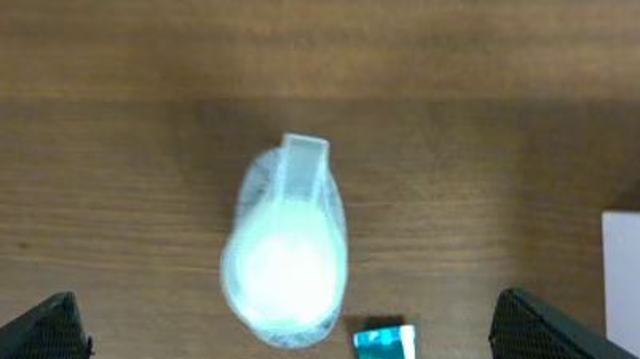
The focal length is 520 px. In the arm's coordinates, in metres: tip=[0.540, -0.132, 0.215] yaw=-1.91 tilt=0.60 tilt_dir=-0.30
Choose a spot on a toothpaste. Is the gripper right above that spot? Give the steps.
Toothpaste: at (383, 347)
Going straight down, the gripper lands at: (302, 243)
Gap right in the picture ≈ 0.047 m
Gap up in the picture ≈ -0.058 m
Picture right, in the arm's axes = (cos(yaw), sin(yaw)) = (cos(-1.91), sin(-1.91)) = (-0.333, -0.943)
Picture up, in the arm's axes = (-sin(yaw), cos(yaw)) = (0.943, -0.333)
Move = gap right × picture right + gap up × picture up = 0.047 × (-0.333, -0.943) + (-0.058) × (0.943, -0.333) = (-0.070, -0.025) m
Goal = tip + move = (0.540, -0.132) + (-0.070, -0.025) = (0.470, -0.157) m
Length of the move = √((-0.070)² + (-0.025)²) = 0.074 m
Lined up (within 0.02 m)? 0.074 ≥ 0.02, so no
